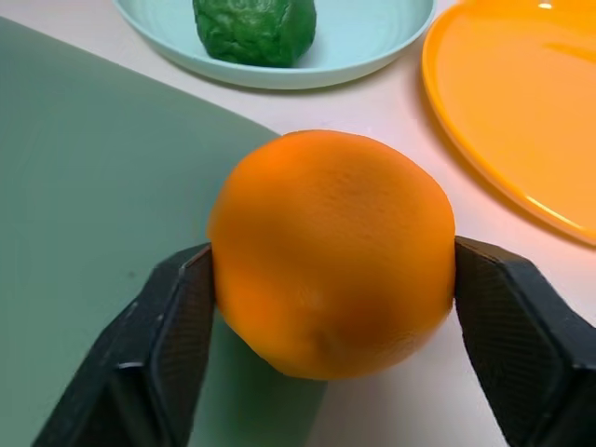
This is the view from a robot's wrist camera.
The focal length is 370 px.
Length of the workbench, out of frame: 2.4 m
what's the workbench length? 2.4 m
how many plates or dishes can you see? Two.
Can you tell me which is farther away, point (306, 19) or point (336, 324)? Reply in plain English. Between point (336, 324) and point (306, 19), the one that lies farther from the camera is point (306, 19).
From the camera's viewpoint, is the round orange fruit at pixel (331, 252) closer in than point (435, 76)? Reply YES or NO. YES.
How far apart, point to point, are point (409, 264) and the round orange fruit at pixel (331, 252)? (Unit: centimeters) Reply in plain English. Measured in 3D, the distance from point (409, 264) to the round orange fruit at pixel (331, 252) is 1.8 centimeters.
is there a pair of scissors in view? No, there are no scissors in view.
How far is point (399, 360) from where the picture was taken? (Unit: centimeters) Reply in plain English. From the lens, point (399, 360) is about 8.7 centimeters away.
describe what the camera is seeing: A gripper with dark fingers holds a round orange object above a white surface with a green area, with a pale blue-green dish holding a green item and an orange plate behind it.
